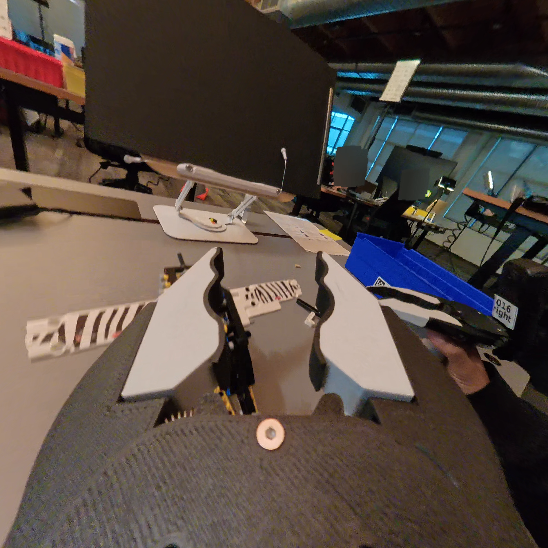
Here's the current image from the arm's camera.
[INFO] point (25, 367) camera range (cm): 20.0
[INFO] dist point (469, 292) to point (108, 452) (cm): 73.4
[INFO] point (479, 66) depth value (cm): 359.6
[INFO] 3D dist point (488, 324) to point (119, 36) (cm): 61.6
[INFO] est. distance point (479, 66) to point (25, 367) (cm): 578.0
[INFO] depth at point (108, 452) (cm): 5.0
